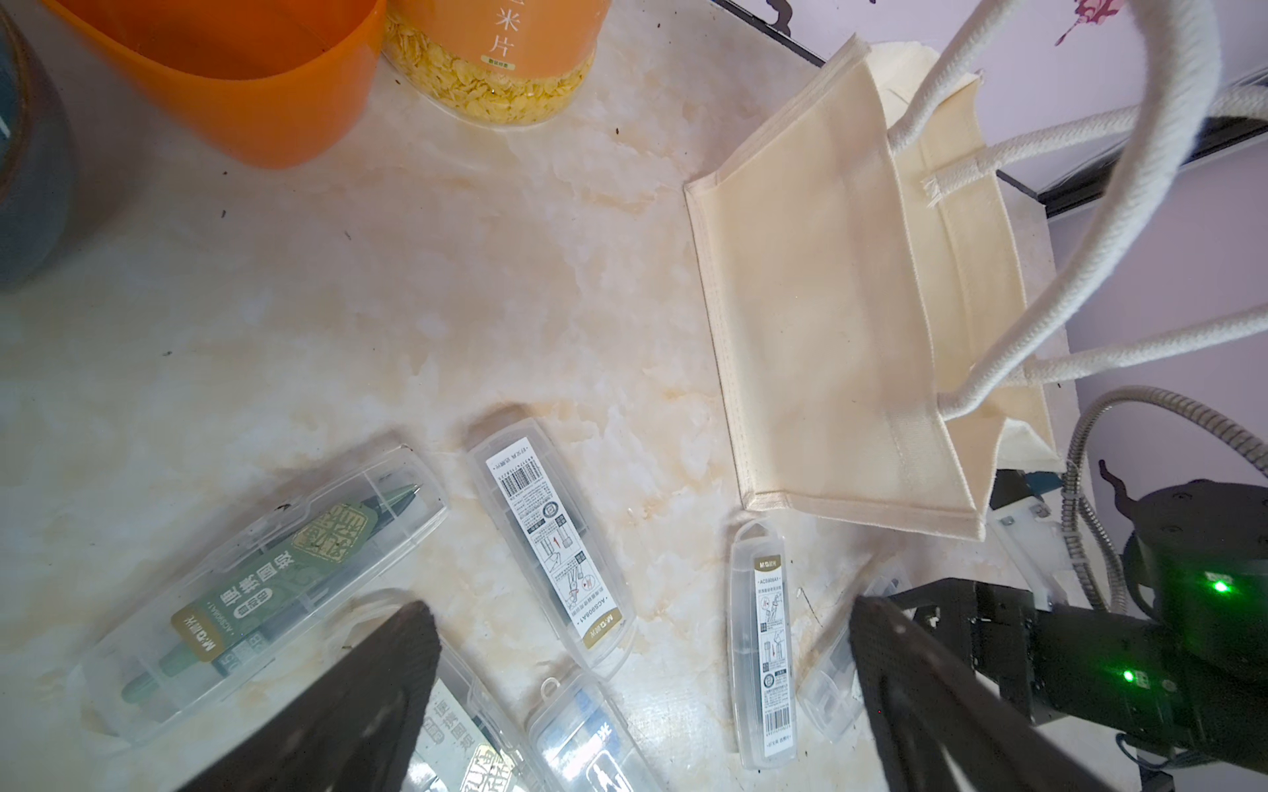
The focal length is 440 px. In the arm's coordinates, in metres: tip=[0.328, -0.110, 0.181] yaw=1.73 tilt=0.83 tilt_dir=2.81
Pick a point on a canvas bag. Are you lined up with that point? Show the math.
Canvas bag: at (874, 325)
Where the gripper would land, going straight down: (498, 550)
Offset right in the picture ≈ 0.153 m
Offset up in the picture ≈ 0.103 m
Picture right, in the arm's axes = (cos(yaw), sin(yaw)) = (cos(1.73), sin(1.73)) = (-0.159, 0.987)
Picture up, in the arm's axes = (-sin(yaw), cos(yaw)) = (-0.987, -0.159)
Move = offset right · picture right + offset up · picture up = 0.153 · (-0.159, 0.987) + 0.103 · (-0.987, -0.159) = (-0.126, 0.135) m
Target = tip + move = (0.328, -0.110) + (-0.126, 0.135) = (0.202, 0.025) m
Length of the move = √((-0.126)² + 0.135²) = 0.185 m
Lined up (within 0.02 m)? 0.185 ≥ 0.02, so no
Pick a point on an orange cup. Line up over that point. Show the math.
Orange cup: at (306, 70)
Where the gripper would land, going straight down: (498, 550)
Offset right in the picture ≈ -0.099 m
Offset up in the picture ≈ 0.177 m
Picture right, in the arm's axes = (cos(yaw), sin(yaw)) = (cos(1.73), sin(1.73)) = (-0.159, 0.987)
Picture up, in the arm's axes = (-sin(yaw), cos(yaw)) = (-0.987, -0.159)
Move = offset right · picture right + offset up · picture up = -0.099 · (-0.159, 0.987) + 0.177 · (-0.987, -0.159) = (-0.159, -0.126) m
Target = tip + move = (0.328, -0.110) + (-0.159, -0.126) = (0.169, -0.236) m
Length of the move = √((-0.159)² + (-0.126)²) = 0.203 m
Lined up before moving (within 0.02 m)? 0.203 ≥ 0.02, so no
